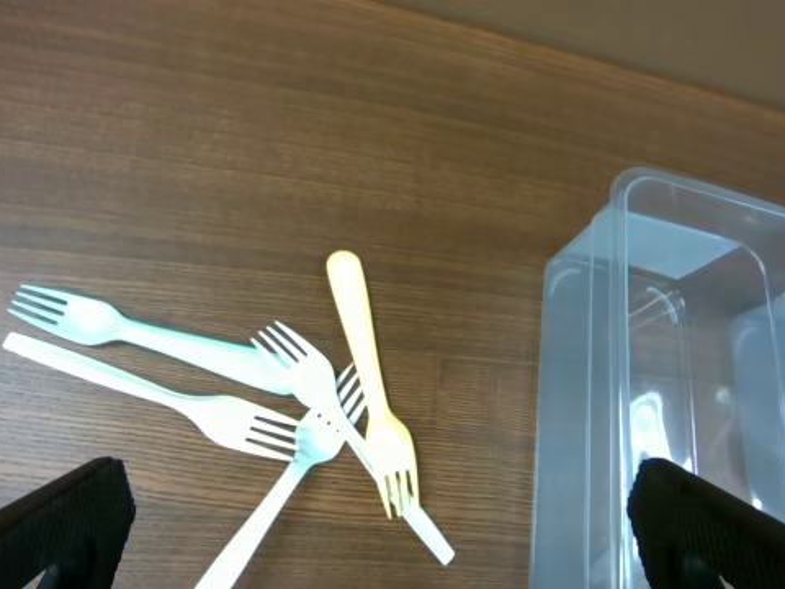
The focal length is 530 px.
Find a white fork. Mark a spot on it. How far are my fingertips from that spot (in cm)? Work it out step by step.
Where the fingertips would meet: pixel (379, 483), depth ≈ 9.5 cm
White fork: pixel (244, 426), depth ≈ 29.2 cm
Ahead = object depth - fingertip depth = 29.2 - 9.5 = 19.7 cm
Right of the fingertips ≈ -7.6 cm
Down from the fingertips ≈ 3.8 cm
Distance = √(ahead² + right² + down²) = √(19.7² + (-7.6)² + 3.8²) = 21.5 cm
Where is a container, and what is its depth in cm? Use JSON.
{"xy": [695, 373], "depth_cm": 36.9}
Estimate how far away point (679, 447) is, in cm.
34.8
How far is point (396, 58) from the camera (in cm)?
40.8
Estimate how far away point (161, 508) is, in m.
0.273
